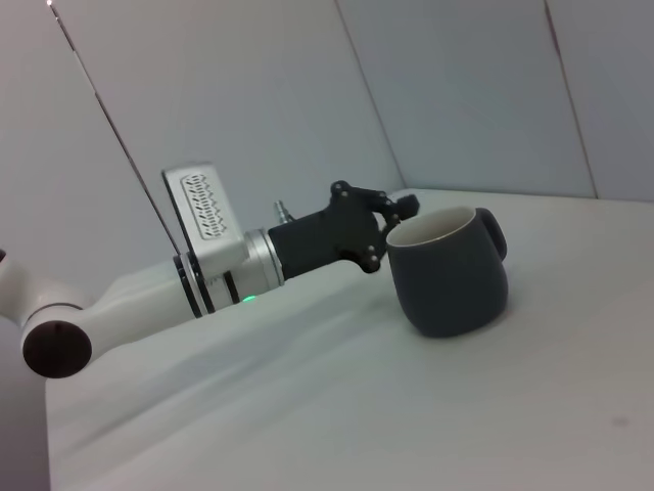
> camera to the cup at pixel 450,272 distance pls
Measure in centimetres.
It's about 49.2 centimetres away.
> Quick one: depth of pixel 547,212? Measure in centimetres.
I'd say 68.5 centimetres.
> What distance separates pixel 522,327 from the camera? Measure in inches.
Maybe 19.0 inches.
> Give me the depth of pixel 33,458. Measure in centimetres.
Maybe 83.8 centimetres.
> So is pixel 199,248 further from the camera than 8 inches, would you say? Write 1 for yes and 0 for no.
1
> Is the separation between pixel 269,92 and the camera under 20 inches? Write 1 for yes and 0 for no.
0
